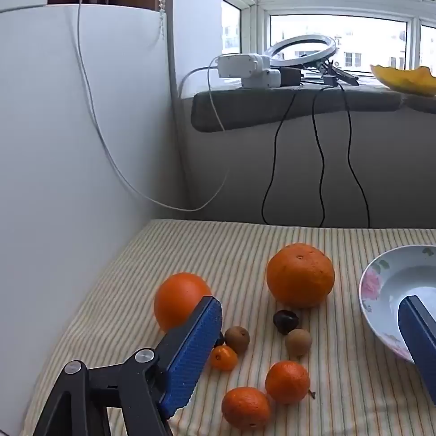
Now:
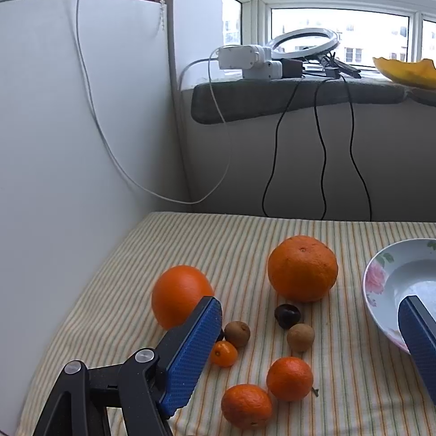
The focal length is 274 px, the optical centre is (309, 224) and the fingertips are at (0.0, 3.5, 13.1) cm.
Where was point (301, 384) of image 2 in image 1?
[298, 387]
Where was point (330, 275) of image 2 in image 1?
[327, 281]
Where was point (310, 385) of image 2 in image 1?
[307, 388]
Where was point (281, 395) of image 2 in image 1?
[279, 398]
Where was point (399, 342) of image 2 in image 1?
[394, 346]
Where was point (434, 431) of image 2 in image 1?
[428, 433]
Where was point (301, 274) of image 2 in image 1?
[299, 281]
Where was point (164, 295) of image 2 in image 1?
[165, 301]
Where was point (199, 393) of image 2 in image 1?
[200, 396]
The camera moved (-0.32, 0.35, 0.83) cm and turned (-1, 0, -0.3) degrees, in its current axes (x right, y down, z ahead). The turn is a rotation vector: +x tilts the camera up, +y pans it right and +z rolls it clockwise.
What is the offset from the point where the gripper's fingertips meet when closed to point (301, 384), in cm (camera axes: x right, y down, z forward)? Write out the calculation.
Match in image 1: (298, 387)
Lens distortion: too large to triangulate
Depth by eye ≈ 18.1 cm
Right of the camera ≈ -0.6 cm
Down from the camera ≈ 12.0 cm
Offset = (right, down, depth) − fingertips = (-0.6, 12.0, 18.1) − (0.0, 3.5, 13.1) = (-0.6, 8.5, 5.0) cm
Would closing now pinch that exact spot? no
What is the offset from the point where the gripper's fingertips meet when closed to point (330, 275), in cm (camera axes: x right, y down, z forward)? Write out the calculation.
Match in image 1: (327, 281)
Lens distortion: small
With the camera's turn undone = (327, 281) rotated by (1, 0, 0.3) degrees = (327, 276)
Parallax in x = 327 − 330 = -3 px, too small to triangulate
Depth by eye ≈ 27.1 cm
Right of the camera = (x − centre x) × depth / focal length = (330 − 309) × 27.1 / 274 = 2.1 cm
Down from the camera = (y − centre y) × depth / focal length = (275 − 224) × 27.1 / 274 = 5.0 cm
Offset = (right, down, depth) − fingertips = (2.1, 5.0, 27.1) − (0.0, 3.5, 13.1) = (2.1, 1.5, 14.0) cm
Would closing now pinch that exact spot? no
